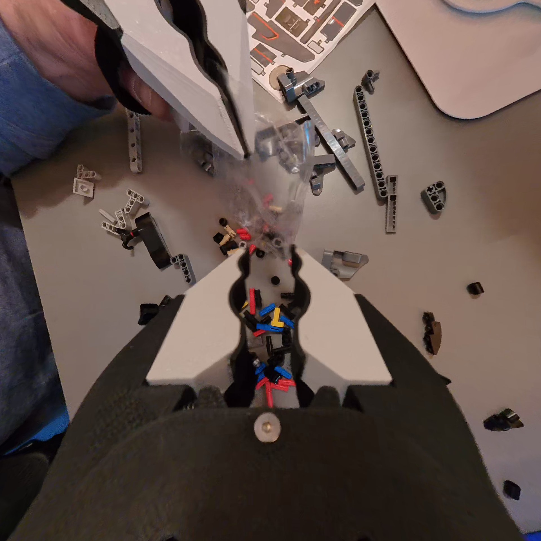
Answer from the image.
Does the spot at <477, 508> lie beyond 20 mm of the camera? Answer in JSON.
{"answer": true}
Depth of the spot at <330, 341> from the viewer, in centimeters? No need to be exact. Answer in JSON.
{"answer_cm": 7}
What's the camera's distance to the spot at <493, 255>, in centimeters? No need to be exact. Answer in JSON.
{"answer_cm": 18}
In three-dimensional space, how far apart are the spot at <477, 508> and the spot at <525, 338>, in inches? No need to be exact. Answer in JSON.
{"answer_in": 8}
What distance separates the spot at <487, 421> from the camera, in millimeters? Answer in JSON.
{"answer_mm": 171}
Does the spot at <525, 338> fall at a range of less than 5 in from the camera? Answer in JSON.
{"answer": false}
